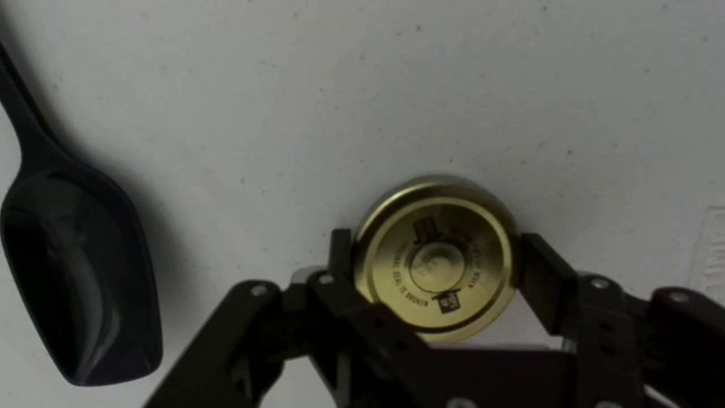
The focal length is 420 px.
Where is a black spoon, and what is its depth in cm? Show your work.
Position in the image: (74, 241)
Edge pixels: (23, 84), (118, 382)
Span in pixels = √((118 - 23)² + (382 - 84)²) = 313 px
True span ≈ 11.5 cm
Depth = focal length × true span / span in pixels = 420 × 11.5 / 313 = 15.4 cm
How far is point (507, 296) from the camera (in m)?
0.155
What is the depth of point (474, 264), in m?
0.153
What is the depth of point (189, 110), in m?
0.149
